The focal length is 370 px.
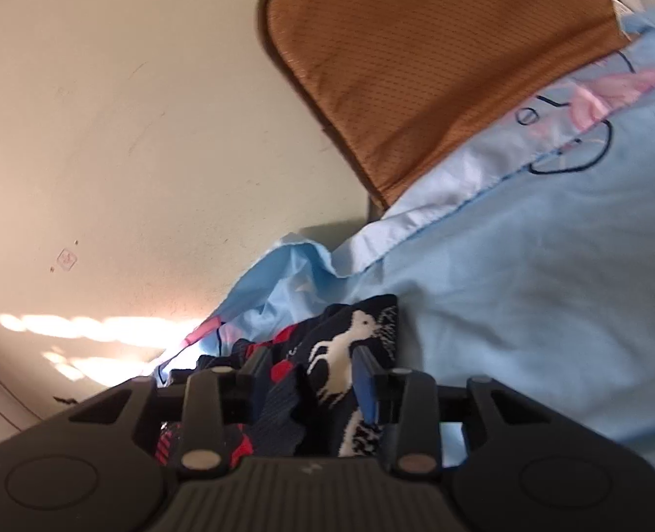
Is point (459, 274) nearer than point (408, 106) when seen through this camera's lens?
Yes

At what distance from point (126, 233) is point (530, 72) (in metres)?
0.47

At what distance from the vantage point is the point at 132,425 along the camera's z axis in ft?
0.20

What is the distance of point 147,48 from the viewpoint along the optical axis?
0.28 meters

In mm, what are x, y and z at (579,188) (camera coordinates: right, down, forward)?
(161, -50, 189)

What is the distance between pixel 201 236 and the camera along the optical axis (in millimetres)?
395

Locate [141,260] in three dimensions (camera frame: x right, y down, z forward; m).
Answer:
(-0.230, -0.007, 0.411)

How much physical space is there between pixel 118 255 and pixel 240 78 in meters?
0.27

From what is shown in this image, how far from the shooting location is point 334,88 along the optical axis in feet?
0.98

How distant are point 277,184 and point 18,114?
0.35m

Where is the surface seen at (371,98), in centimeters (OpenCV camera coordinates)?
(4.0, -15.0, 30.1)

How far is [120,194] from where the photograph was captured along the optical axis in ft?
1.20

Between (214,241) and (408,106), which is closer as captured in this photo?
(408,106)

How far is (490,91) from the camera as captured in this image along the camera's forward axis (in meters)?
0.29

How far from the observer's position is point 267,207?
14.89 inches

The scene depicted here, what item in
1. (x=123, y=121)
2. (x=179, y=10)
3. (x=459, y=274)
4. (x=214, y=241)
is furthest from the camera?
(x=214, y=241)

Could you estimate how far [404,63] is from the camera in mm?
283

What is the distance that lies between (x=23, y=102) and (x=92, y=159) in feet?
0.44

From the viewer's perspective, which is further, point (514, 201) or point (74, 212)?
point (74, 212)

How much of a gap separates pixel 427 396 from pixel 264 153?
0.31 meters

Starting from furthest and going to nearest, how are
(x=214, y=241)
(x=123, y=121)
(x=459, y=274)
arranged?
(x=214, y=241) > (x=123, y=121) > (x=459, y=274)

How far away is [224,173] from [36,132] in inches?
10.09

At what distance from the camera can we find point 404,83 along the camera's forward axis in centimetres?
29.2
